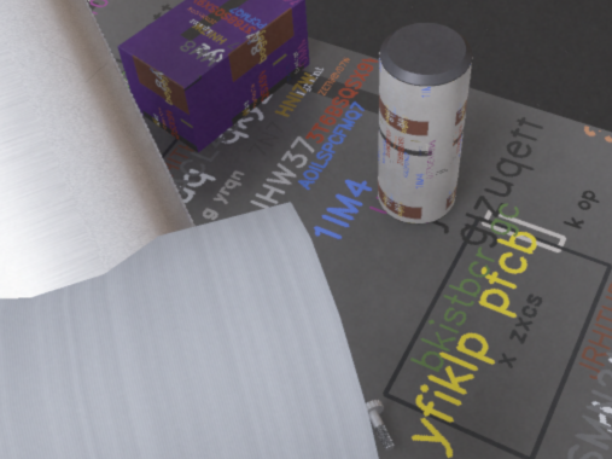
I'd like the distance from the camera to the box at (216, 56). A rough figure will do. 612 millimeters
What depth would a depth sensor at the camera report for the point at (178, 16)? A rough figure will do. 641 millimeters
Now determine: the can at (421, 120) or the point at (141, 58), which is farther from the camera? the point at (141, 58)
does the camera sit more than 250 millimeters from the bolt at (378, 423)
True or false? true
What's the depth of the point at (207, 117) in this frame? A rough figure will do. 631 millimeters
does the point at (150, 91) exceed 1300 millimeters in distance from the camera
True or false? false
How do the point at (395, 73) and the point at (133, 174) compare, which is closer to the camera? the point at (133, 174)
